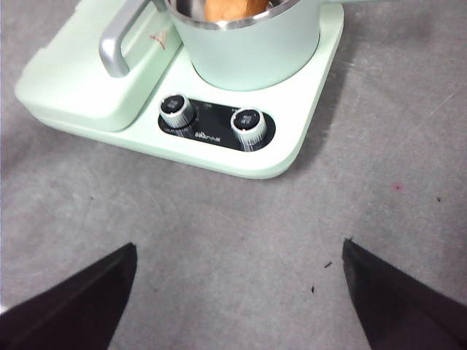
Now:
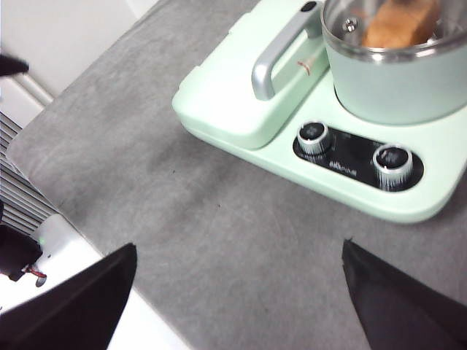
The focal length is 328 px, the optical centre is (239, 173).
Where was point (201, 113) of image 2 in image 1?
[50, 99]
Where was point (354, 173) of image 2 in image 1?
[218, 140]
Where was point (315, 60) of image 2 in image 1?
[167, 33]
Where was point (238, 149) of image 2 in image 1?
[102, 133]
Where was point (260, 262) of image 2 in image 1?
[144, 245]
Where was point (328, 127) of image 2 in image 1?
[189, 99]
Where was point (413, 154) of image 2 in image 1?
[264, 113]
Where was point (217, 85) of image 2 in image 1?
[65, 67]
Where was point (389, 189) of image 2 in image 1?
[250, 149]
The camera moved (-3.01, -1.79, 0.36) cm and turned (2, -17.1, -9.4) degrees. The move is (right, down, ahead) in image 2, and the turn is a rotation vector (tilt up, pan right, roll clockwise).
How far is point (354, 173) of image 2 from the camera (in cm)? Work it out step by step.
In image 1: (218, 140)
Lens distortion: small
Corrected for the turn = (218, 140) rotated by (-2, 17.1, 9.4) degrees = (322, 156)
Parallax in x = 322 - 354 = -32 px
Pixels from centre = 322 - 239 = 83 px
Depth = (focal length * move right - pixels from centre * move ahead) / parallax = (328 * (-3.01) - 83 * 0.36) / (-32) = (-987.28 - 29.88) / (-32) = -1017.16 / (-32) = 31.8 cm
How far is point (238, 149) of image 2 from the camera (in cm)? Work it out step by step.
In image 1: (102, 133)
Lens distortion: small
Corrected for the turn = (102, 133) rotated by (-2, 17.1, 9.4) degrees = (214, 134)
Parallax in x = 214 - 238 = -24 px
Pixels from centre = 214 - 239 = -25 px
Depth = (focal length * move right - pixels from centre * move ahead) / parallax = (328 * (-3.01) - (-25) * 0.36) / (-24) = (-987.28 - (-9)) / (-24) = -978.28 / (-24) = 40.8 cm
